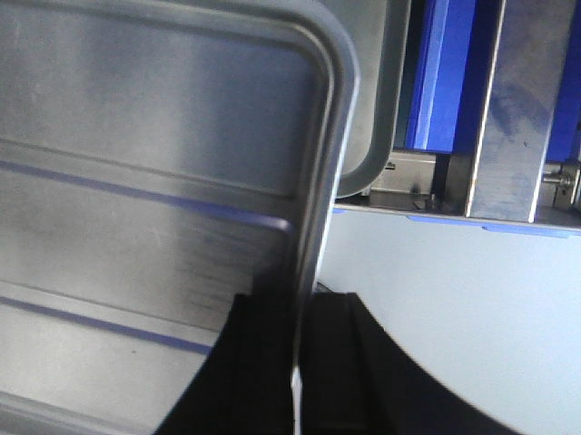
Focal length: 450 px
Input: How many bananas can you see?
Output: There are zero bananas in view.
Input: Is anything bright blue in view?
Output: Yes, at the upper right.
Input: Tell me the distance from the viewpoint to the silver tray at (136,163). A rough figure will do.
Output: 130 mm.
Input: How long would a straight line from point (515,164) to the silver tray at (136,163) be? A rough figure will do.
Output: 200 mm.
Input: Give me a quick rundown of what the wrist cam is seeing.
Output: Shiny grey metal trays or pans with rounded rims fill the left side and the top of the view. On the right there's a metal frame with bright blue parts above a plain pale surface. A dark, blurry shape, likely part of the gripper, sticks up from the bottom edge.
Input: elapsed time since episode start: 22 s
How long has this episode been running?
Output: 22 seconds
